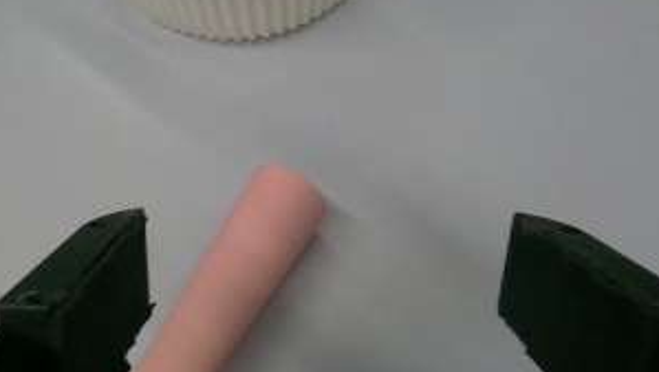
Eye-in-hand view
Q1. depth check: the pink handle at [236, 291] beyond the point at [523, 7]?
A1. no

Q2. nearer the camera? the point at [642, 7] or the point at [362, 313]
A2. the point at [362, 313]

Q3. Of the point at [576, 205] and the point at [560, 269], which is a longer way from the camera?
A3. the point at [576, 205]

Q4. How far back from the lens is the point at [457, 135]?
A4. 210 millimetres

